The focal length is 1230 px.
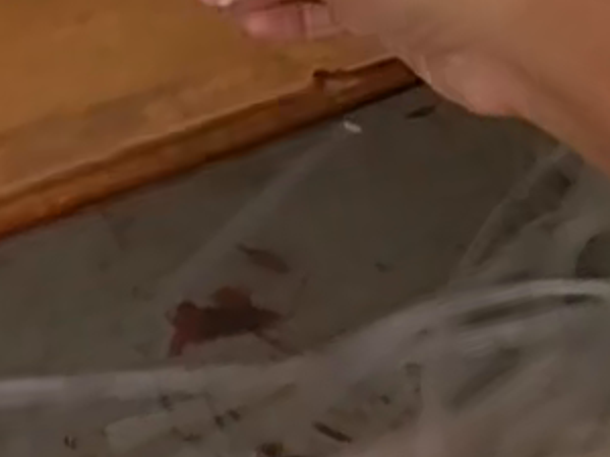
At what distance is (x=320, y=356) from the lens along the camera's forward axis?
37.6 cm

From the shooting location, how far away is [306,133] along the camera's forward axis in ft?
1.491

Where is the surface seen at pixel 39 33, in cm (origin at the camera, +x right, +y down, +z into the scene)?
(-9.9, -7.5, 49.1)

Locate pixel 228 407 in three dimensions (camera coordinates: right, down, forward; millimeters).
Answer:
(-21, 51, 366)

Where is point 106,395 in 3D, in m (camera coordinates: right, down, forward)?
(-0.056, 0.048, 0.375)

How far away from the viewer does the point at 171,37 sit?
1.565 ft

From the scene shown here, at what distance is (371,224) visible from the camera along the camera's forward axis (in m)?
0.419

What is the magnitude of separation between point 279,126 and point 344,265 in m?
0.073

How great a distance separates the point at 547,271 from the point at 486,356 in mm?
39

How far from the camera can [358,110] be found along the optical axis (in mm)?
458

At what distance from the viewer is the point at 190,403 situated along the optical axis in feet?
1.213

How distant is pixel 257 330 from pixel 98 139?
10.5 cm

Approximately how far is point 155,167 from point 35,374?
3.64 inches

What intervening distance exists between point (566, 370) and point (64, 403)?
0.476ft

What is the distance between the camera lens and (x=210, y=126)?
0.455m

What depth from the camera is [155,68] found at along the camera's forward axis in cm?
46.8

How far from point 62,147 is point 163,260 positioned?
0.063m

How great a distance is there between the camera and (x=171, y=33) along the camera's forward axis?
0.479 meters
